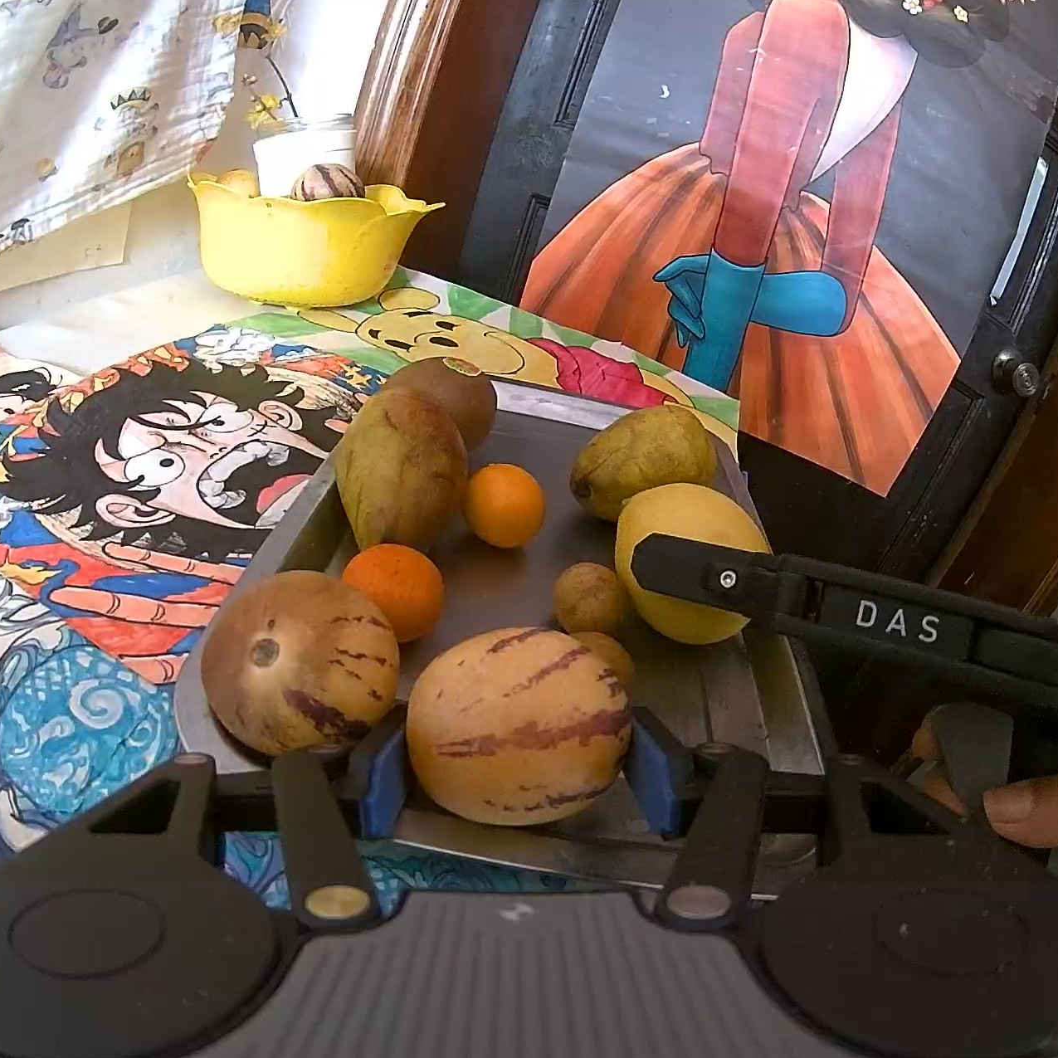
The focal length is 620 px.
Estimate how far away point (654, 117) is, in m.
0.591
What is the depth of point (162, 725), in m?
0.146
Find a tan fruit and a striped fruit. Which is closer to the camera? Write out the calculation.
Tan fruit: pixel (399, 460), depth ≈ 21.1 cm
Striped fruit: pixel (326, 179), depth ≈ 34.3 cm
Comparison: 21.1 < 34.3
Closer to the camera: tan fruit
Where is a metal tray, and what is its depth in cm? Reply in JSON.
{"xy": [741, 689], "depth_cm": 21.5}
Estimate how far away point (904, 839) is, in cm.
6.3
